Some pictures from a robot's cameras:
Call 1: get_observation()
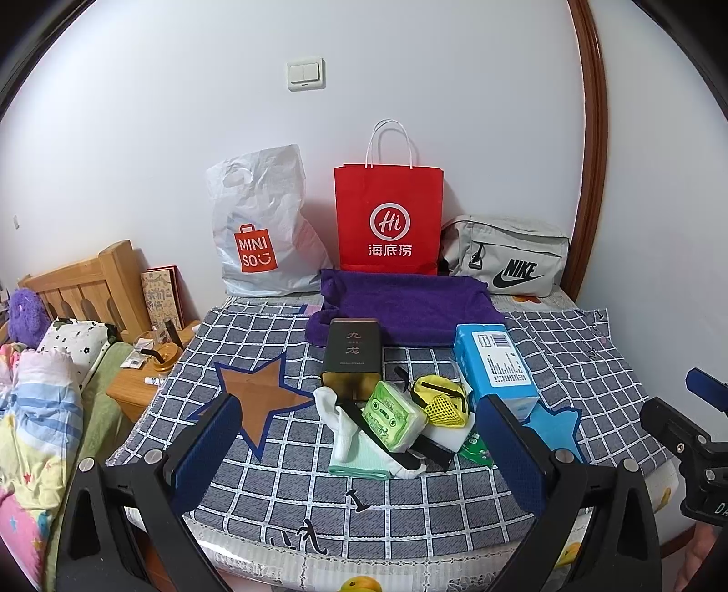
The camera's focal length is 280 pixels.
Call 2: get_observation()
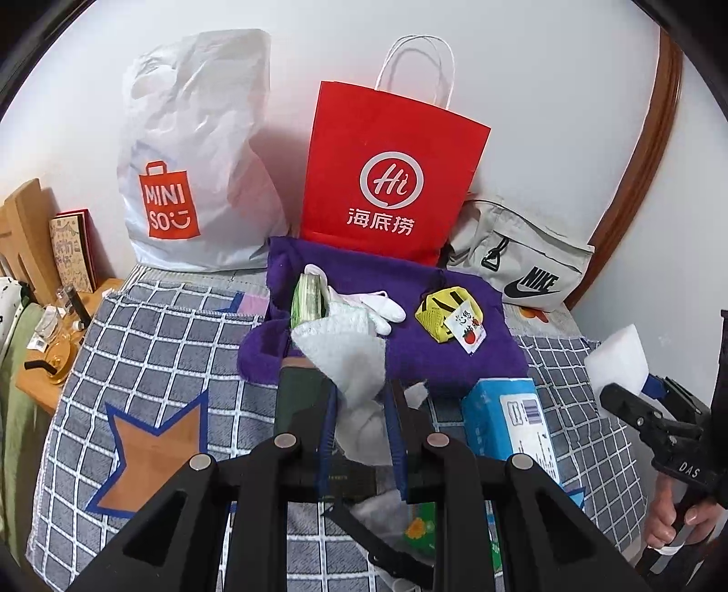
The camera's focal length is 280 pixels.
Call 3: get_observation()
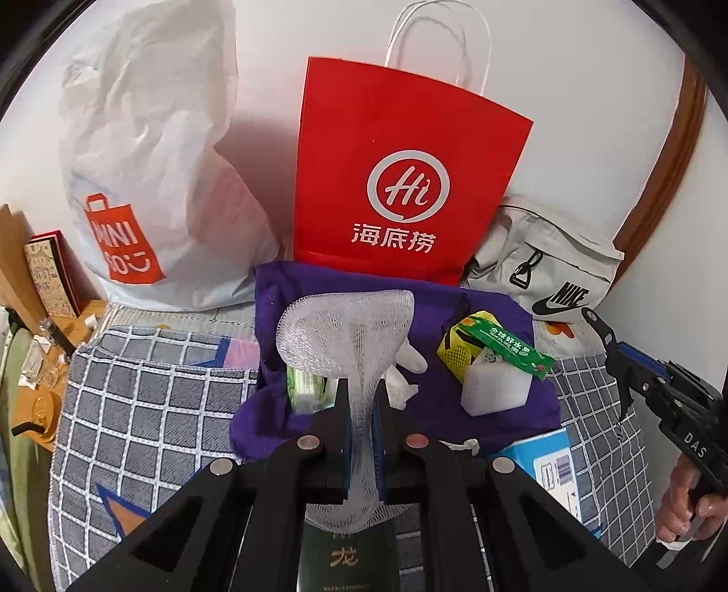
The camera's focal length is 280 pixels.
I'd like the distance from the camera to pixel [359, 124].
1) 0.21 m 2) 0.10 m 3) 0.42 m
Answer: 1
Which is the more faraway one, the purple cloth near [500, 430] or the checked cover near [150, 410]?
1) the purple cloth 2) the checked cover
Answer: 1
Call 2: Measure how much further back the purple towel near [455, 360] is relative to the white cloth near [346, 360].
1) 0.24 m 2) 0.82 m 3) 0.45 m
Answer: 1
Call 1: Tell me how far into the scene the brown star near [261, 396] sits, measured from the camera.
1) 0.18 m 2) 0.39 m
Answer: 2
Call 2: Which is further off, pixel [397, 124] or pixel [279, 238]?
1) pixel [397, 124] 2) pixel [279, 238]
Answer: 2
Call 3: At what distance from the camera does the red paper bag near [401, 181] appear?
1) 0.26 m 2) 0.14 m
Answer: 1
